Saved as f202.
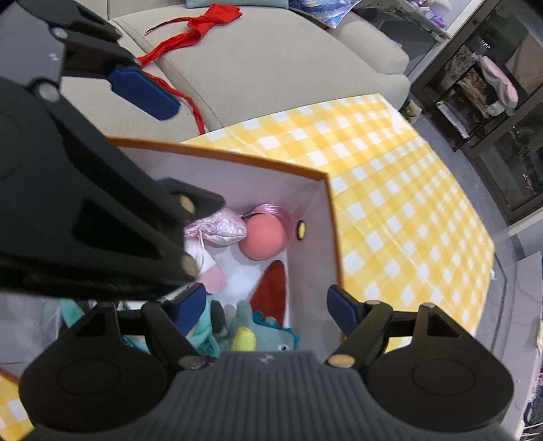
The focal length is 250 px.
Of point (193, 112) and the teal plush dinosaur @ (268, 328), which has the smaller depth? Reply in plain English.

The closer one is the teal plush dinosaur @ (268, 328).

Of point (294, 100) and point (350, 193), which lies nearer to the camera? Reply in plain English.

Going with point (350, 193).

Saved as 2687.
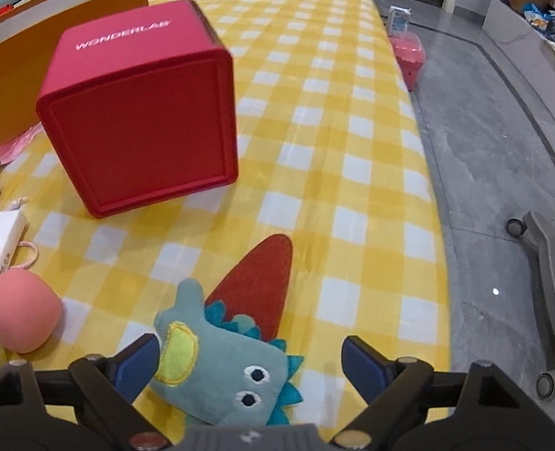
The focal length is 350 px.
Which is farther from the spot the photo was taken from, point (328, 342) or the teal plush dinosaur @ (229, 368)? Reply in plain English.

Probably point (328, 342).

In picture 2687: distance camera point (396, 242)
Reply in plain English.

9.2 inches, roughly.

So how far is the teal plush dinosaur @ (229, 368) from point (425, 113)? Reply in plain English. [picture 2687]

That's roughly 44.1 inches.

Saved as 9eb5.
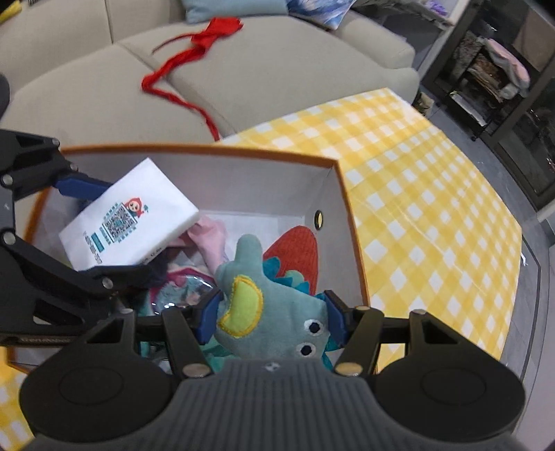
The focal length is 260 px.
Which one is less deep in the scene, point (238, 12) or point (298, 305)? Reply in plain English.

Going with point (298, 305).

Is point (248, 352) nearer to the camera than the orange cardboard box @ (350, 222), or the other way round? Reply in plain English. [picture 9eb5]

Going with point (248, 352).

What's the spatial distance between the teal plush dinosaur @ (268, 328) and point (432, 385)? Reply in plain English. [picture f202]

Estimated: 7.9 inches.

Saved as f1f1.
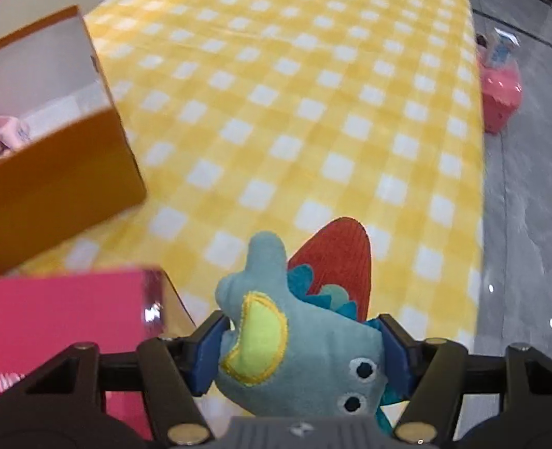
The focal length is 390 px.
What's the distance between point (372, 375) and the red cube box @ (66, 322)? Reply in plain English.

5.4 inches

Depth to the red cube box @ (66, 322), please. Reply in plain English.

Maybe 6.3 inches.

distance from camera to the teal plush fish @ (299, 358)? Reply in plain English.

About 4.8 inches.

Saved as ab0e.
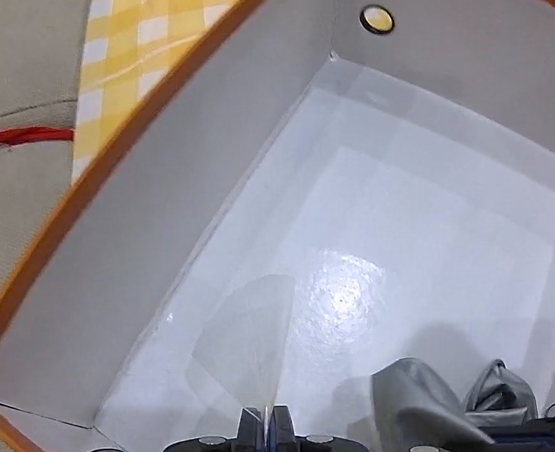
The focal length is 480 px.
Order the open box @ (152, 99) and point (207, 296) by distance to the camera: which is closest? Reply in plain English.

The open box @ (152, 99) is nearer the lens.

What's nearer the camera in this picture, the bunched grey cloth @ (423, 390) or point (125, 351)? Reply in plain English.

The bunched grey cloth @ (423, 390), it seems.

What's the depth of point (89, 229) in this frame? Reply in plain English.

6.0 inches.

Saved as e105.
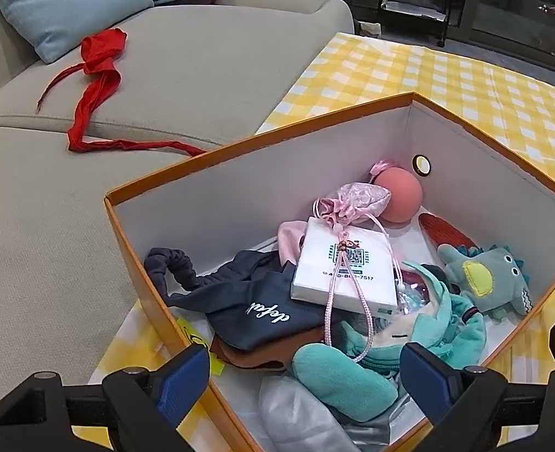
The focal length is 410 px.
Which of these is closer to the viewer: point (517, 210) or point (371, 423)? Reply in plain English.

Point (371, 423) is closest.

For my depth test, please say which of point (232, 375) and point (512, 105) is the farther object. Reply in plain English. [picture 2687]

That would be point (512, 105).

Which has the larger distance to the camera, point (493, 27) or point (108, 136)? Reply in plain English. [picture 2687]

Point (493, 27) is farther.

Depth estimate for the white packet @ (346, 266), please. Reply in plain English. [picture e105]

Looks like 10.7 inches.

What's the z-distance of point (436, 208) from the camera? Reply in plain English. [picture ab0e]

It's 10.4 inches away.

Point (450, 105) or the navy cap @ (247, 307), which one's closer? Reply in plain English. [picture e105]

The navy cap @ (247, 307).

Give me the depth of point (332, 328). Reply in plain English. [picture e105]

The camera is 10.1 inches from point (332, 328).

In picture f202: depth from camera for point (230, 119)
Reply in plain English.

Estimated at 15.0 inches.

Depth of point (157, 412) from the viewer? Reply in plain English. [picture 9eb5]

About 1.6 inches.

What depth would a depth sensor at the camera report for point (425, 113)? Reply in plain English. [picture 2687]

About 41.0 inches.

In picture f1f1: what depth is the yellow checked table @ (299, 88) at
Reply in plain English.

It's 16.3 inches away.

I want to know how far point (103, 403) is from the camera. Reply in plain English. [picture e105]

Looks like 3.2 inches.

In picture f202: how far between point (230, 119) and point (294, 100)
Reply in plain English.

It's about 5.8 inches.

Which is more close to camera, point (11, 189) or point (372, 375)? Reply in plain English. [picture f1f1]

Point (372, 375) is nearer.

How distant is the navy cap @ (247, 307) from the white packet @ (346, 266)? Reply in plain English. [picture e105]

Roughly 2.8 inches.

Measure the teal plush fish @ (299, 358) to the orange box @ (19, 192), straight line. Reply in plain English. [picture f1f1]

Estimated: 9.3 inches.

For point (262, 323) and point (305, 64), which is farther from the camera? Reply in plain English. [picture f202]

Point (305, 64), it's more distant.

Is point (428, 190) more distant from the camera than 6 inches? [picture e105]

yes

